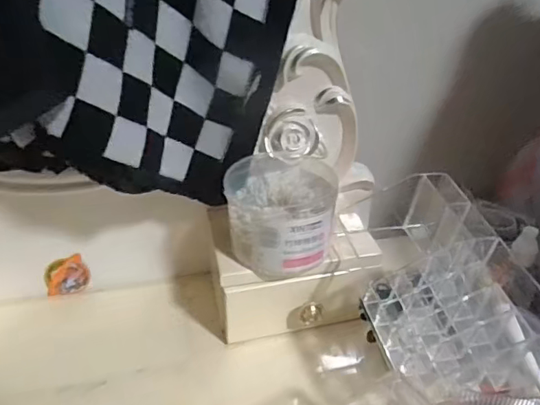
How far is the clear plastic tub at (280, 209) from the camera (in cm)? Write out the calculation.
Endpoints: (274, 156), (274, 280)
Real size ≈ 13.5 cm
Size in pixels = 280 − 156 = 124 px
Focal length ≈ 490 px
Depth = focal length × real size ÷ size in pixels = 490 × 13.5 ÷ 124 = 53.3 cm
